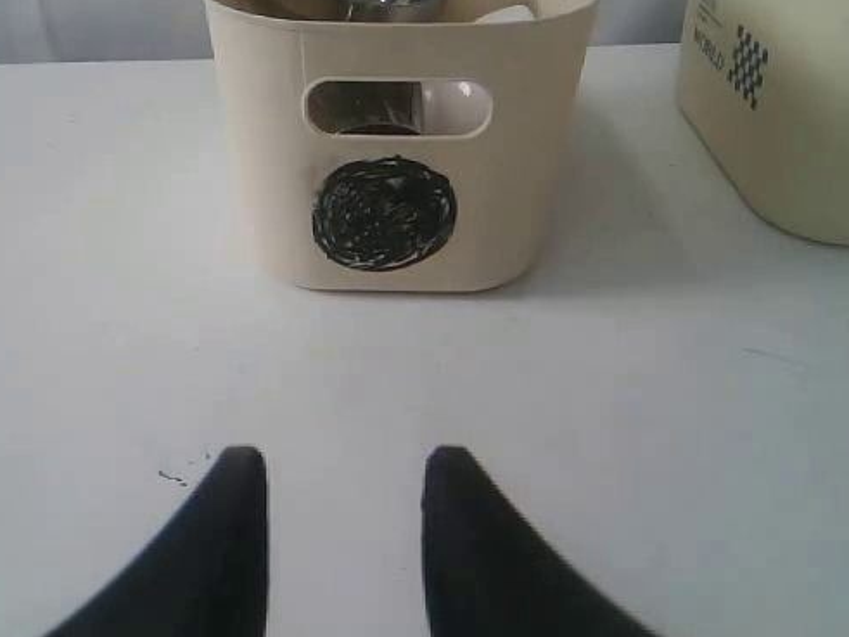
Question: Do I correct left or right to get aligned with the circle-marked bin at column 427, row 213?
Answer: For the circle-marked bin at column 427, row 213, it's right.

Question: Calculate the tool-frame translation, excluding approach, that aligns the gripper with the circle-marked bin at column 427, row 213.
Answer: You'd move 0.041 m right and 0.036 m down.

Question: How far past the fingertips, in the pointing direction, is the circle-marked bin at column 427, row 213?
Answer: The circle-marked bin at column 427, row 213 is 0.275 m ahead.

